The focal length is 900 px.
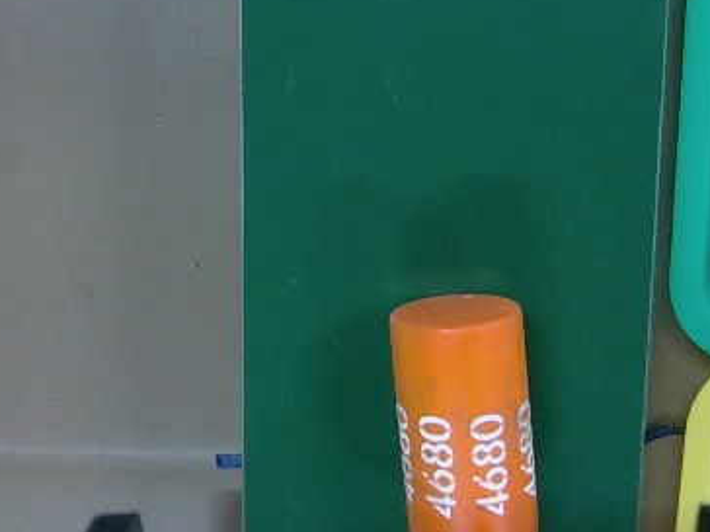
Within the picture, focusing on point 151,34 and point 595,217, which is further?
point 151,34

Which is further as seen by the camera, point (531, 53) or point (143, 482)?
point (143, 482)

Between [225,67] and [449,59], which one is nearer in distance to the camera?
[449,59]

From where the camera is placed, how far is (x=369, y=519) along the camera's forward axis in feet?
1.134

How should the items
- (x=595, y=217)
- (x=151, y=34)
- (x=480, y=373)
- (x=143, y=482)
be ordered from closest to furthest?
(x=480, y=373)
(x=595, y=217)
(x=151, y=34)
(x=143, y=482)

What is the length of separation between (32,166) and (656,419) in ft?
0.979

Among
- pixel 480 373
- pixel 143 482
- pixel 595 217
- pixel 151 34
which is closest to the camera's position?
pixel 480 373

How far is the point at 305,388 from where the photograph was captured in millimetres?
334

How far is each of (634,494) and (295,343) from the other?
0.139 metres

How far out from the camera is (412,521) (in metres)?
0.314

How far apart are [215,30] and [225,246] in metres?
0.094

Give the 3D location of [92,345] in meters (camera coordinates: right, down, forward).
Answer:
(-0.117, 0.035, 0.406)

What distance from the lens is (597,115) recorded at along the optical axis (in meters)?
0.313

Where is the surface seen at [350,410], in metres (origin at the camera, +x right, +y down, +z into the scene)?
(-0.002, 0.053, 0.336)

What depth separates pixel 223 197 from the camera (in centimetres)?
39.1

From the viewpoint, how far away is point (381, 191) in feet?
1.047

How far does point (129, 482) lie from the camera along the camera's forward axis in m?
0.420

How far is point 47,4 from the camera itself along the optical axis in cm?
37.5

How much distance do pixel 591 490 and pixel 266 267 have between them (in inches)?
5.79

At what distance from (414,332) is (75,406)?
7.49 inches

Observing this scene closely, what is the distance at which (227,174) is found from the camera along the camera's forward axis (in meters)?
0.389

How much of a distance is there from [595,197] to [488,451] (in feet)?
0.317

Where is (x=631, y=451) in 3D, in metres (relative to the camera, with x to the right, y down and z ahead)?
(0.102, 0.068, 0.340)
